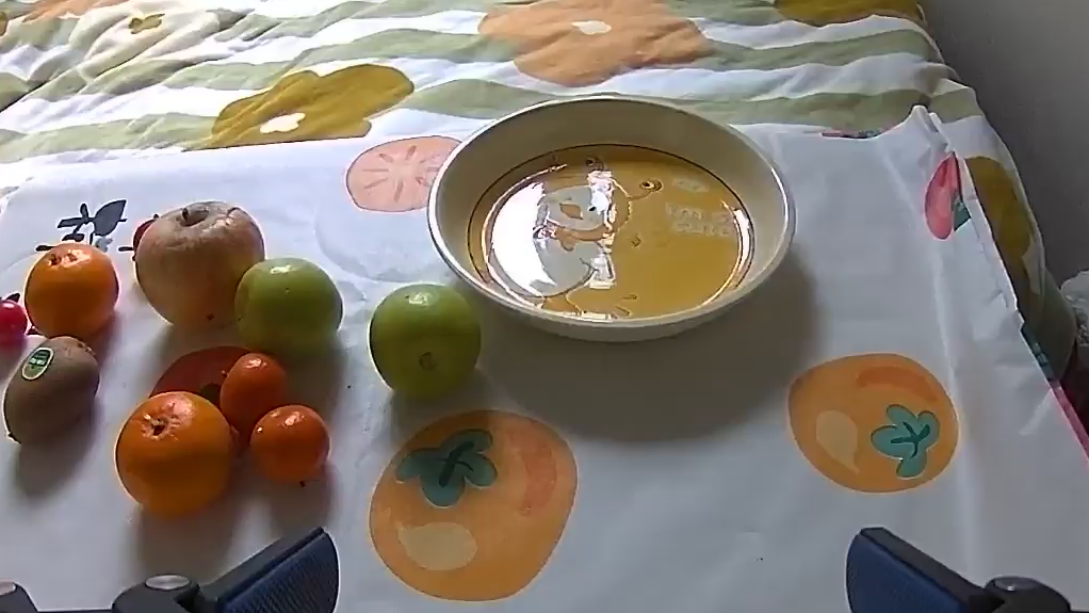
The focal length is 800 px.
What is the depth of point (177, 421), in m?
0.317
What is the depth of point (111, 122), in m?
0.896
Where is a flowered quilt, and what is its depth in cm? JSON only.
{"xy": [389, 34], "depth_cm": 97.3}
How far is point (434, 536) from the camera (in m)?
0.329
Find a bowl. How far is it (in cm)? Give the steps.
Pixel: (607, 218)
Edge pixels: (428, 218), (793, 218)
Apparent size = 793 - 428 = 365 px
Physical size ≈ 19.5 cm
Distance from the camera = focal length · physical size / apparent size = 800 · 19.5 / 365 = 42.7 cm
